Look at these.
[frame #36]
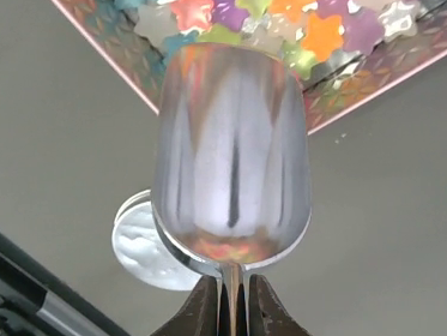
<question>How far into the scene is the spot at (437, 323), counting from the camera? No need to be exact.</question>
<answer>Around 36 centimetres.</answer>
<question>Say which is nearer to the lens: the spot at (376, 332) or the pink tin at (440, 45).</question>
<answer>The pink tin at (440, 45).</answer>
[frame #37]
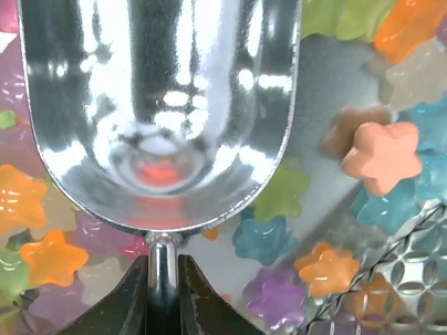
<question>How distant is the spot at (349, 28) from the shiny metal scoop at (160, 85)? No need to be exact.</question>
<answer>Around 6 centimetres.</answer>
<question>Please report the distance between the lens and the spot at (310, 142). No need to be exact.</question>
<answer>Around 15 centimetres.</answer>
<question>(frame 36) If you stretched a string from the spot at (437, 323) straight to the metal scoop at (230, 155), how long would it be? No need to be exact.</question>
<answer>Around 30 centimetres.</answer>
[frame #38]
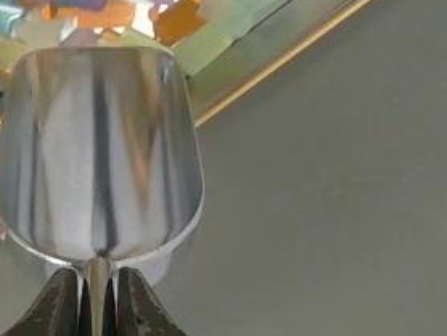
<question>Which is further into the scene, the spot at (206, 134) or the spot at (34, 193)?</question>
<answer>The spot at (206, 134).</answer>
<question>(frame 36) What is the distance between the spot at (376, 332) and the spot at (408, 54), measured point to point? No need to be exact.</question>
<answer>Around 25 centimetres.</answer>
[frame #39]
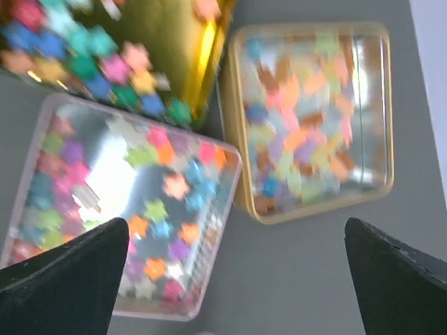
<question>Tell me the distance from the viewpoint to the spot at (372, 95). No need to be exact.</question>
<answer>Around 44 centimetres.</answer>
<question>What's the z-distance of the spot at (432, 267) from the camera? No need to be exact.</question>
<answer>Around 9 centimetres.</answer>
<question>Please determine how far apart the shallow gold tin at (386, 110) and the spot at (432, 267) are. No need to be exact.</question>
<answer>Around 40 centimetres.</answer>
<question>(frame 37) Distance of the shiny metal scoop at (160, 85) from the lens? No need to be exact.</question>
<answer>Around 11 centimetres.</answer>
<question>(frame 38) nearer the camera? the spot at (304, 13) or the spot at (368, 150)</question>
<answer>The spot at (304, 13).</answer>
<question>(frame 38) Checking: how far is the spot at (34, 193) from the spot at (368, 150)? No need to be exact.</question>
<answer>Around 23 centimetres.</answer>
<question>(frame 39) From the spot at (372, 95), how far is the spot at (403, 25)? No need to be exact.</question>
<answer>Around 11 centimetres.</answer>
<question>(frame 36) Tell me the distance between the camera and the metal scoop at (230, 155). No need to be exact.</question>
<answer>Around 15 centimetres.</answer>
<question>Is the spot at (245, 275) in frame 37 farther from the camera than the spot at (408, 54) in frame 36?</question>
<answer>Nope.</answer>
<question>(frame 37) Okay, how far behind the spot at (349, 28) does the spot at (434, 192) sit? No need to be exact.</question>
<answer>Around 3 centimetres.</answer>
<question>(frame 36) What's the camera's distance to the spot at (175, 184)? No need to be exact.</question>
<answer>Around 15 centimetres.</answer>
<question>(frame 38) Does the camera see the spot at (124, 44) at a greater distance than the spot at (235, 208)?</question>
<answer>Nope.</answer>
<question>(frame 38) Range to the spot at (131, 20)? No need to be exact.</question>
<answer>Around 28 centimetres.</answer>
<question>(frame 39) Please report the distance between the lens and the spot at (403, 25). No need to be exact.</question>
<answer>Around 46 centimetres.</answer>
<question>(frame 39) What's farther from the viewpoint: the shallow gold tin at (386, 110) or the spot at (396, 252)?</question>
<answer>The shallow gold tin at (386, 110).</answer>
